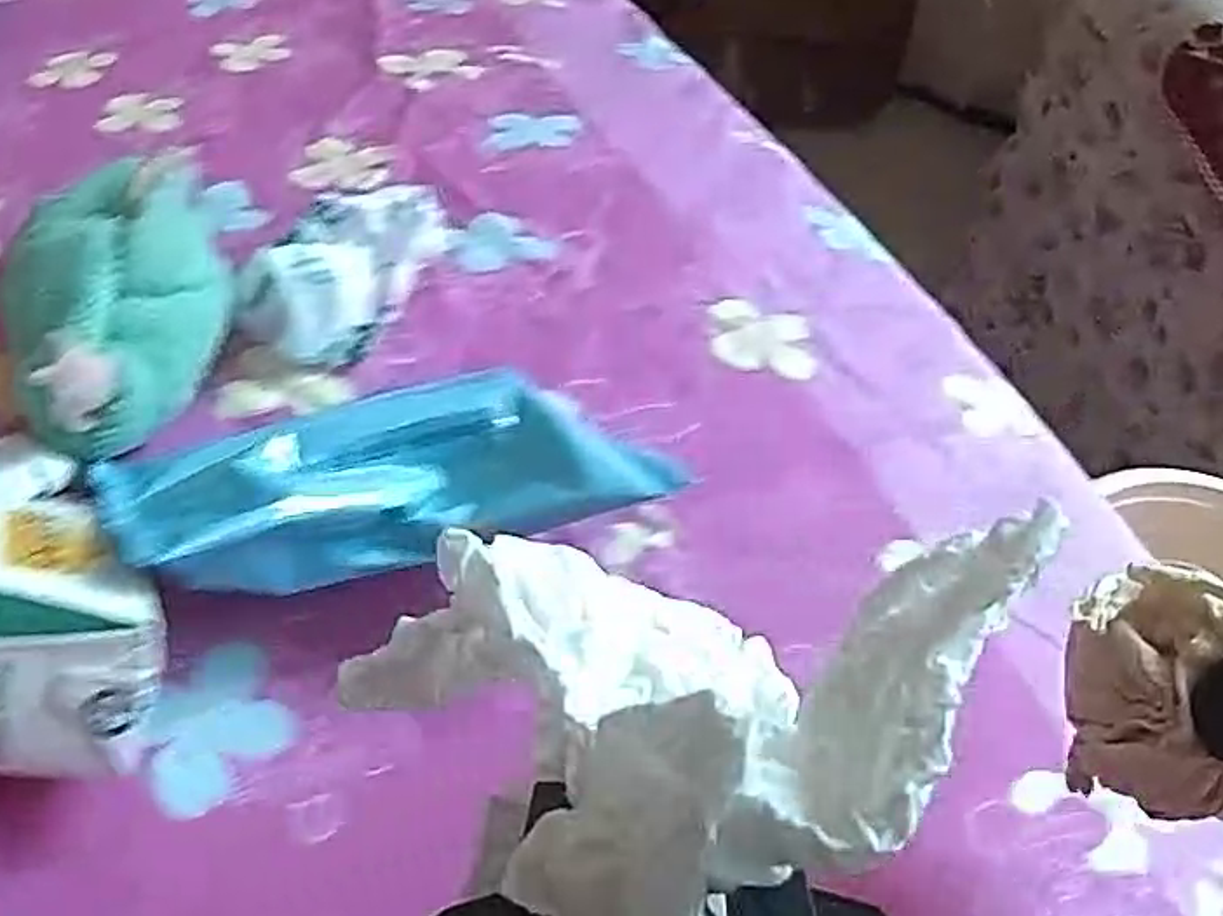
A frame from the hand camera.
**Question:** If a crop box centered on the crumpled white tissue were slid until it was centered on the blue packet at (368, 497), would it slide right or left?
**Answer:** left

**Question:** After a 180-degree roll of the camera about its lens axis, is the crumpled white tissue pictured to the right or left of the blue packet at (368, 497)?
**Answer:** left

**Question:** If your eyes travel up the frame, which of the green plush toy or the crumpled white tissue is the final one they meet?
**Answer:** the green plush toy

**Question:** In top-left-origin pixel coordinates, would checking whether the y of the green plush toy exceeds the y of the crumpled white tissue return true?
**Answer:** no

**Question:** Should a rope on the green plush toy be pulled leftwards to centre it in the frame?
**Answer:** no

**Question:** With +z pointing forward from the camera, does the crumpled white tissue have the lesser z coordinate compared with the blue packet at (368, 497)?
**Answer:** yes

